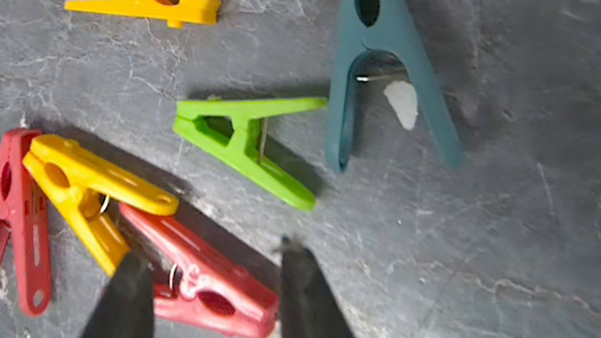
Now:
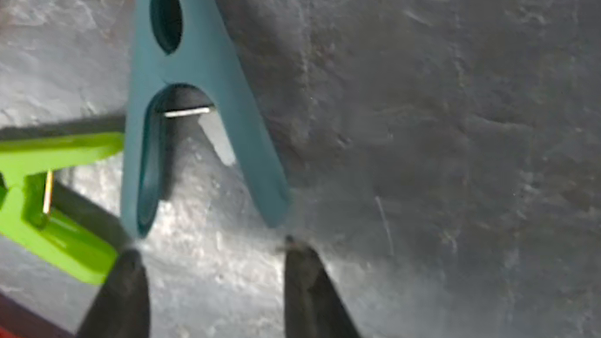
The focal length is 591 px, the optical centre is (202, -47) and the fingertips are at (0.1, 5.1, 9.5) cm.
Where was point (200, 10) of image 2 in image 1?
out of view
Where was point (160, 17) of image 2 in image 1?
[361, 1]
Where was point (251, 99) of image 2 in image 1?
[431, 74]
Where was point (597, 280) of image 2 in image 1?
out of view
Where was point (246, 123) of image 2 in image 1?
[429, 83]
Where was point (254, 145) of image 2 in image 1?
[435, 112]
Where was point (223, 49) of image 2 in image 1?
[409, 31]
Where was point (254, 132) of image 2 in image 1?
[435, 102]
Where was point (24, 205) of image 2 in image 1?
[246, 142]
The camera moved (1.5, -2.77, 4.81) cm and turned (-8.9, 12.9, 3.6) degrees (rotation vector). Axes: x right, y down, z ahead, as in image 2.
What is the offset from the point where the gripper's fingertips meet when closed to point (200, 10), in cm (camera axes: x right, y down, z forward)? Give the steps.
Match in image 1: out of view, so can't triangulate
Depth ≈ 12.1 cm
Right of the camera = (x - centre x) · depth / focal length = (200 - 202) · 12.1 / 591 = 0.0 cm
Down from the camera = (y - centre y) · depth / focal length = (10 - (-47)) · 12.1 / 591 = 1.2 cm
Offset = (right, down, depth) - fingertips = (0.0, 1.2, 12.1) - (0.1, 5.1, 9.5) = (-0.1, -3.9, 2.6) cm
Between the fingers? no
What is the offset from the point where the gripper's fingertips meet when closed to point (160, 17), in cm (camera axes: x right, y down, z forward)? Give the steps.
Match in image 1: (361, 1)
Lens distortion: small
With the camera's turn undone = (361, 1) rotated by (8.9, -12.9, -3.6) degrees = (224, -97)
Parallax in y = -97 - 17 = -114 px
Pixels from centre = -97 - (-47) = -50 px
Depth = (focal length · move down - pixels from centre · move ahead) / parallax = (591 · (-2.77) - (-50) · 4.81) / (-114) = (-1637.07 - (-240.5)) / (-114) = -1396.57 / (-114) = 12.3 cm
Right of the camera = (x - centre x) · depth / focal length = (160 - 202) · 12.3 / 591 = -0.9 cm
Down from the camera = (y - centre y) · depth / focal length = (17 - (-47)) · 12.3 / 591 = 1.3 cm
Offset = (right, down, depth) - fingertips = (-0.9, 1.3, 12.3) - (0.1, 5.1, 9.5) = (-1.0, -3.8, 2.8) cm
Between the fingers? no
